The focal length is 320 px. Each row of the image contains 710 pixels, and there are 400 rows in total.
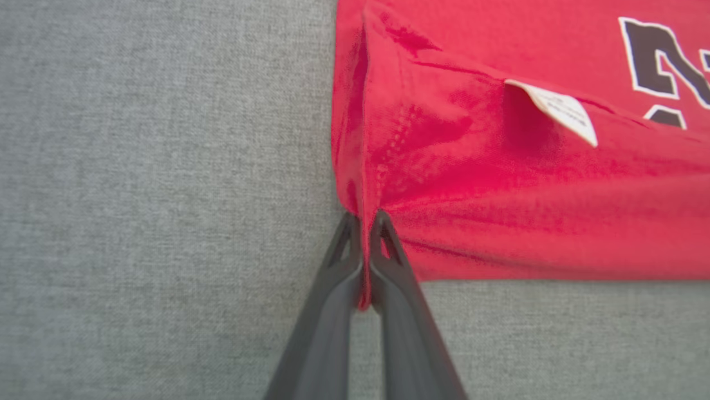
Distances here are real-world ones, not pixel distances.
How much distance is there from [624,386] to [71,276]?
21.0 centimetres

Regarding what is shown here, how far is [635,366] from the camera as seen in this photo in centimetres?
12.6

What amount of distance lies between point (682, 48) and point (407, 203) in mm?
180

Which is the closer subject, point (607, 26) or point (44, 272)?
point (44, 272)

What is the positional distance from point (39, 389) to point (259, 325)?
0.07 m

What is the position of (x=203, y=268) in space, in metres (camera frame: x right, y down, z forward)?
(-0.050, 0.022, 0.102)

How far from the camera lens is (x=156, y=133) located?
107 mm

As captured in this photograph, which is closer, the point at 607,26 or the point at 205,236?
the point at 205,236

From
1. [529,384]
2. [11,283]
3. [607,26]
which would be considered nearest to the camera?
[11,283]

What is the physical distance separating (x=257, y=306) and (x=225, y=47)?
95 millimetres

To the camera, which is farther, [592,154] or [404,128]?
[592,154]

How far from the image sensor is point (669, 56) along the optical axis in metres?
0.16

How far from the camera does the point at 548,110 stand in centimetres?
10.7

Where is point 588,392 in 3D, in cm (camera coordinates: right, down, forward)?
(9.3, 7.7, 12.2)

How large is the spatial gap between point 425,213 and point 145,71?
0.11 m

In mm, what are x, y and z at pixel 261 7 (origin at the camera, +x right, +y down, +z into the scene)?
(-37, -77, 125)

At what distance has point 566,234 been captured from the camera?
126 millimetres

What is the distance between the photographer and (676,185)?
13.4 cm

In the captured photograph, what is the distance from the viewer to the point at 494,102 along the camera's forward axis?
0.416 feet

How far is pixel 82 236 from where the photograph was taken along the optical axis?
9.8 cm

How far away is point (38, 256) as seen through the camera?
9.5 centimetres

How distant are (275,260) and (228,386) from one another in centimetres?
4.3

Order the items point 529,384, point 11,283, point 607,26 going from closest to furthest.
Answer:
point 11,283 → point 529,384 → point 607,26
